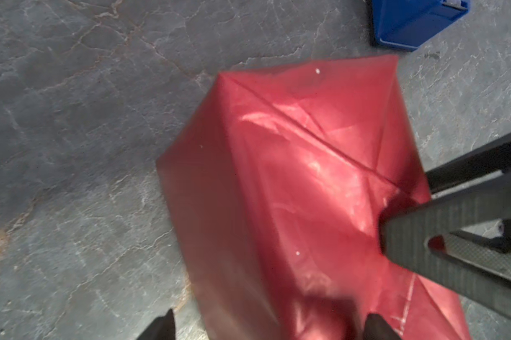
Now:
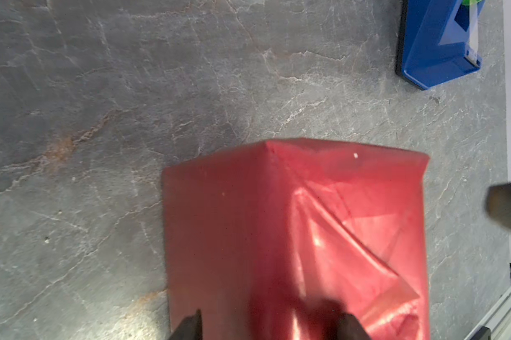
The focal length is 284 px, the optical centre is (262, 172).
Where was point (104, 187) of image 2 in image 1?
[49, 266]
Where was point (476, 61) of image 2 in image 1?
[461, 3]
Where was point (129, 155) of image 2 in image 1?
[67, 228]
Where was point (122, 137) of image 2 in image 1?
[56, 213]
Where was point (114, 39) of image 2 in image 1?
[26, 121]
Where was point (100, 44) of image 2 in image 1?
[12, 130]
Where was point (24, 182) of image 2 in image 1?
out of view
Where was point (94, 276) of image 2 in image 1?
out of view
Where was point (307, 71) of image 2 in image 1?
hidden
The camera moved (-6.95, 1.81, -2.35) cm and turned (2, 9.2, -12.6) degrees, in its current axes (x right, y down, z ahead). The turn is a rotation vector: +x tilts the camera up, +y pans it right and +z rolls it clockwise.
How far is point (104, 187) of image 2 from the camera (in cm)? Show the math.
In image 1: (49, 266)
Lens distortion: small, but non-square pixels can throw off triangulation
Estimated depth ≈ 17.0 cm
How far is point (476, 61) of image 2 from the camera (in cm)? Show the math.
In image 1: (461, 3)
Lens distortion: small, but non-square pixels can throw off triangulation
Estimated depth ≈ 29.5 cm
